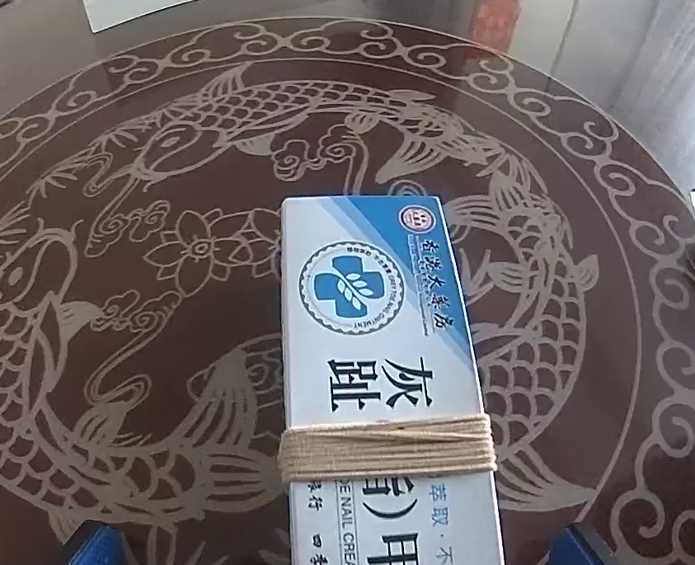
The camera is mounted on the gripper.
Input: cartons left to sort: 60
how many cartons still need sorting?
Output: 60 cartons
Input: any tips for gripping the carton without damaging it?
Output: squeeze gently by its sides
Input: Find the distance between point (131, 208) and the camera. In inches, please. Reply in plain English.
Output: Looks like 6.6 inches.
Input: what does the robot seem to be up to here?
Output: it seems to be lining up to pick up or work on the banded carton.
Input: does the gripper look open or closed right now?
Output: it looks open, with its two blue tips spread well apart.
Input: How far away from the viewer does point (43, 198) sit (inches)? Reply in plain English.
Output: 6.8 inches from the camera.
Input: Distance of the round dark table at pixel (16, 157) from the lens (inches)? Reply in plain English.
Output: That's 7.4 inches.
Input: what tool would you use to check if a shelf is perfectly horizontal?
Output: a spirit level
